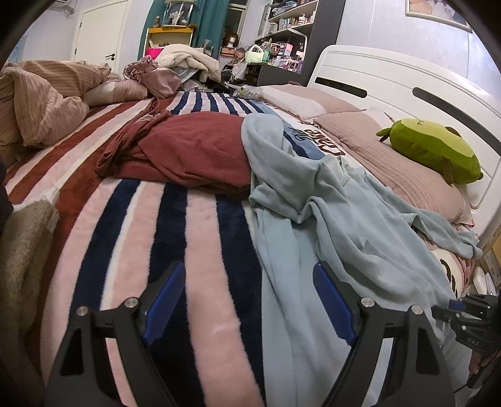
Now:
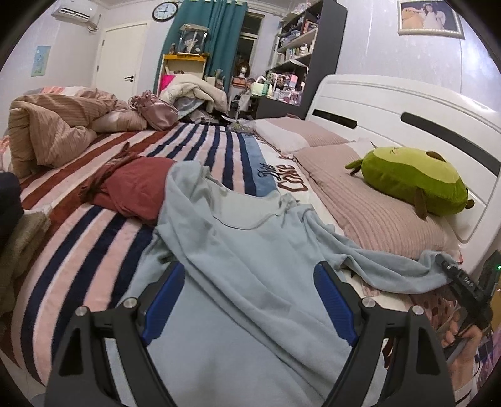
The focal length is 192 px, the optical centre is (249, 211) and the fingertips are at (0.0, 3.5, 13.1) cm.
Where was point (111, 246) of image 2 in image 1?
[188, 234]
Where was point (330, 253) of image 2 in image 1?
[400, 213]
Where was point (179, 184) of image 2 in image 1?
[266, 138]
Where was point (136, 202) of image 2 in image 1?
[209, 164]
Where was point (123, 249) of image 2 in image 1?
[213, 235]
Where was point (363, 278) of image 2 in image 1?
[425, 233]
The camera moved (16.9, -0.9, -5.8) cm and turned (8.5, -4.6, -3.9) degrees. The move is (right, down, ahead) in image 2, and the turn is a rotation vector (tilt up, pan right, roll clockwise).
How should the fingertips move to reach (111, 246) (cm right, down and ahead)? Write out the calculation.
In image 1: (188, 234)
Lens distortion: too large to triangulate
Estimated depth ≈ 24.1 cm
Right of the camera ≈ -21.9 cm
Down from the camera ≈ 5.5 cm
Offset = (right, down, depth) - fingertips = (-21.9, 5.5, 24.1) - (0.0, 3.5, 13.1) = (-21.9, 2.0, 11.0) cm
If I closed now, would that point be between the fingertips? no
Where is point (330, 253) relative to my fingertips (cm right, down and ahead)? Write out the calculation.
In image 1: (400, 213)
Lens distortion: too large to triangulate
Estimated depth ≈ 31.6 cm
Right of the camera ≈ 14.3 cm
Down from the camera ≈ 7.4 cm
Offset = (right, down, depth) - fingertips = (14.3, 7.4, 31.6) - (0.0, 3.5, 13.1) = (14.3, 3.9, 18.5) cm
If I closed now, would that point be between the fingertips? no
